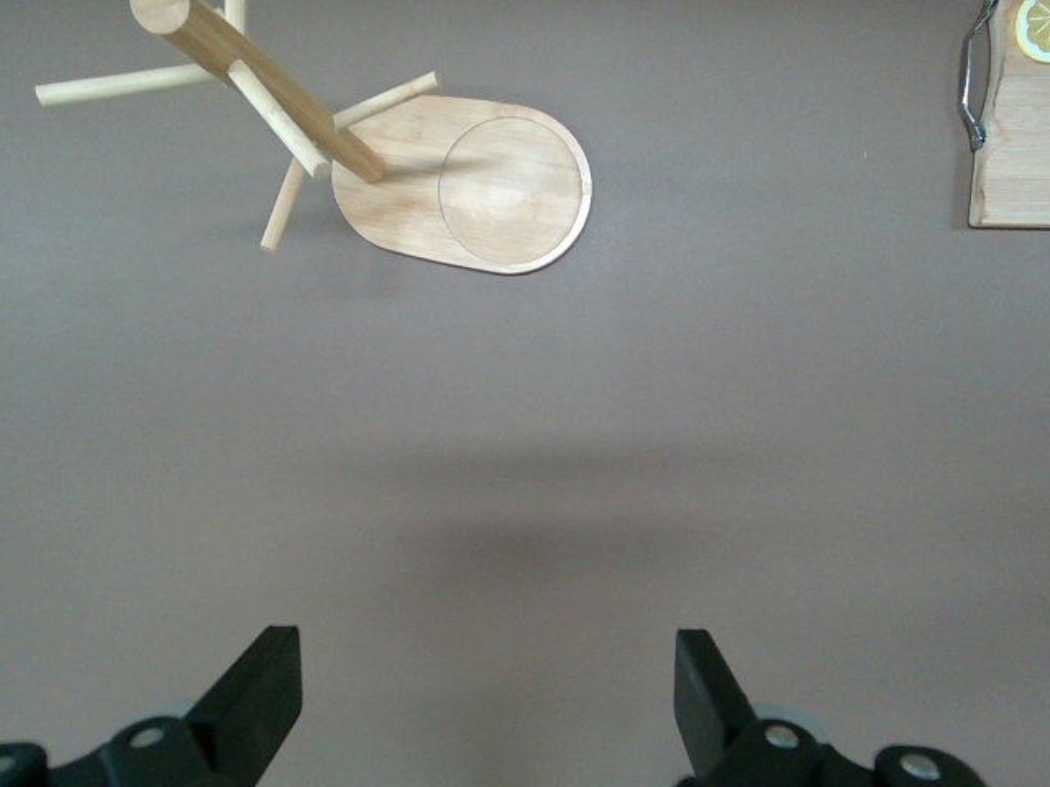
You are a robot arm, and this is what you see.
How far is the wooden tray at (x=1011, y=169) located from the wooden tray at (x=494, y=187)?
0.408 metres
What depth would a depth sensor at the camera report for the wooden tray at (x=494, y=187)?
0.528 metres
